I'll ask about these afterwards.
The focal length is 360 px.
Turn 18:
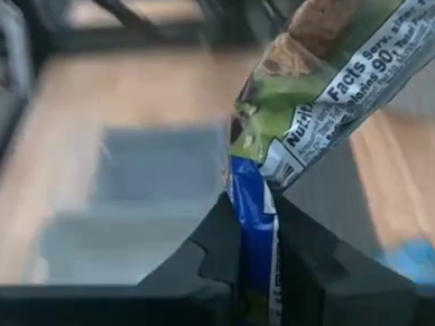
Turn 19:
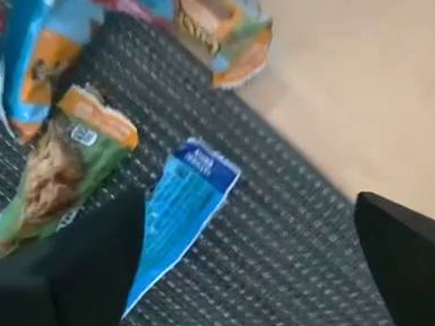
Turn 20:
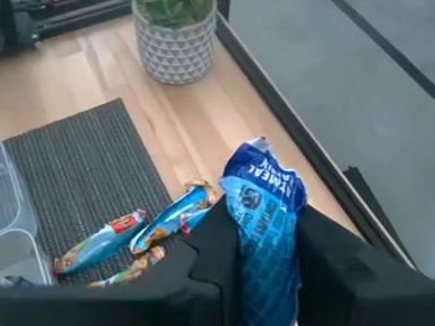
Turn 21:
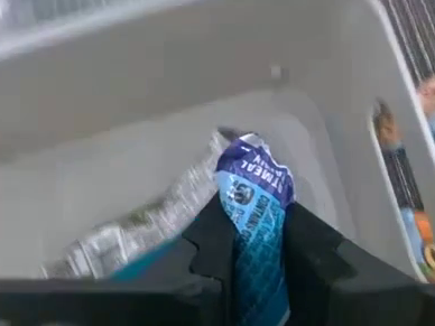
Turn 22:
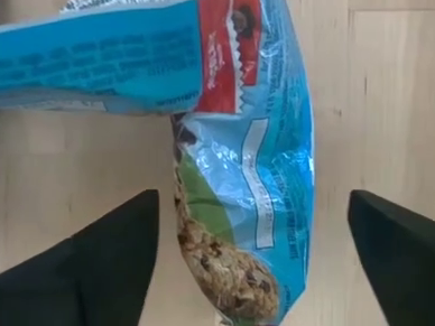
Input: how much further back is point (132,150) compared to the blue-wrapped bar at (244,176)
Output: About 21mm.
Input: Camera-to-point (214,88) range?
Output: About 83mm.
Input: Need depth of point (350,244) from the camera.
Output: About 111mm.
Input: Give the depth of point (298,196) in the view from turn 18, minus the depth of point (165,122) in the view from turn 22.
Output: 344mm.
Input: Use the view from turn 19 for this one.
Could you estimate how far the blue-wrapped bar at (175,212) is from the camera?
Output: About 156mm.
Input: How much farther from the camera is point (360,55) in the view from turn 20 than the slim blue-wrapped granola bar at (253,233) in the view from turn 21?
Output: 1785mm.
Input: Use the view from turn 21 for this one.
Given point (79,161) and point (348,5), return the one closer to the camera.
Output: Point (348,5).
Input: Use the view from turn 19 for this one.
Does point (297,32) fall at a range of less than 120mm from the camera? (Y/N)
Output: N.
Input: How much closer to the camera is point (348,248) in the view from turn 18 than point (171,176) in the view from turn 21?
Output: 102mm.
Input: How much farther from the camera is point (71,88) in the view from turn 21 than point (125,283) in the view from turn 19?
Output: 39mm.
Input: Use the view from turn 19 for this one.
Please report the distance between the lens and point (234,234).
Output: About 177mm.
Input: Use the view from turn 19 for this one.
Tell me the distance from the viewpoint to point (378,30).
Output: About 163mm.
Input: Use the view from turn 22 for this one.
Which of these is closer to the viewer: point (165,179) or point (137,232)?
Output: Point (137,232).
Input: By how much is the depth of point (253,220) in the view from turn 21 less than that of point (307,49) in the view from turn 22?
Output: 22mm.
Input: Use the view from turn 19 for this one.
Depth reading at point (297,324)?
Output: About 184mm.
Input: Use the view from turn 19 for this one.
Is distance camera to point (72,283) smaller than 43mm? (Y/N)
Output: N.
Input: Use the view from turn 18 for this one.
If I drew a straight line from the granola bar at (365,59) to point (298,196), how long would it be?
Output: About 382mm.
